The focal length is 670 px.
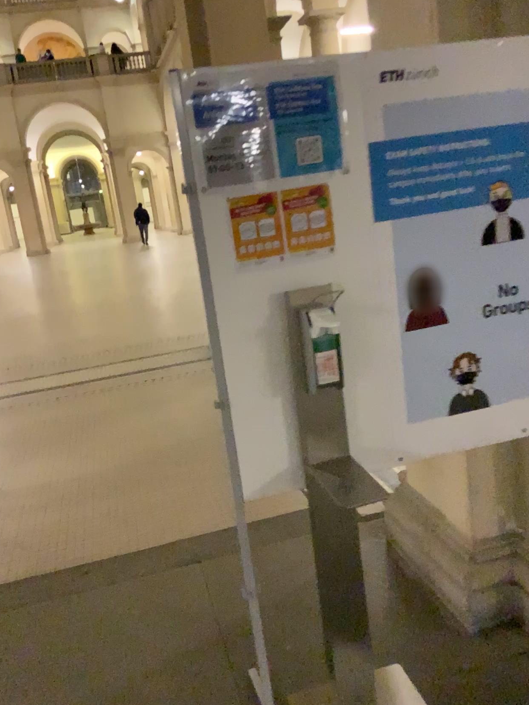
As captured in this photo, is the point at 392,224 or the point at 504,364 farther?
the point at 504,364

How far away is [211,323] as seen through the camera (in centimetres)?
185

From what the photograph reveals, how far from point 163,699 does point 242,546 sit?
67 cm

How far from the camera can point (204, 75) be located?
1.70 metres

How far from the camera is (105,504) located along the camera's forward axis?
149 inches

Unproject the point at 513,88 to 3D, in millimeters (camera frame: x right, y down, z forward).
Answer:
(709, -753, 1902)

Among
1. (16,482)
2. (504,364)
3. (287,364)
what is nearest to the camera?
(287,364)

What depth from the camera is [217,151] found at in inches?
68.5

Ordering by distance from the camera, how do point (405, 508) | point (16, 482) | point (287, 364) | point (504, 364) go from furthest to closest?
point (16, 482), point (405, 508), point (504, 364), point (287, 364)

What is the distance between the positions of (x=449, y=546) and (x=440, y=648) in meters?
0.35

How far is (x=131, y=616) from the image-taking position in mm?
2744

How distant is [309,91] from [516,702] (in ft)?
6.22

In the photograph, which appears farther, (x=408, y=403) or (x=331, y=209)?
(x=408, y=403)

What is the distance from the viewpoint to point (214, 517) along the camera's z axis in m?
3.51

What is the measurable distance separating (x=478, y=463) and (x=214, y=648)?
117 cm

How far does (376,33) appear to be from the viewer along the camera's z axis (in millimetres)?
2453

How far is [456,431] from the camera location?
6.90ft

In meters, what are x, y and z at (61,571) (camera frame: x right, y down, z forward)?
(-0.94, 1.02, 3.14)

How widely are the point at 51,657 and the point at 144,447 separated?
84.6 inches

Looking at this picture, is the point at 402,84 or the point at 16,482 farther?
the point at 16,482

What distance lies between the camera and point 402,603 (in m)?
2.62

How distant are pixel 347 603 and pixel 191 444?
2130mm

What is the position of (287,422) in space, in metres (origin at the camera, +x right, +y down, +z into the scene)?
(0.07, 0.20, 1.97)
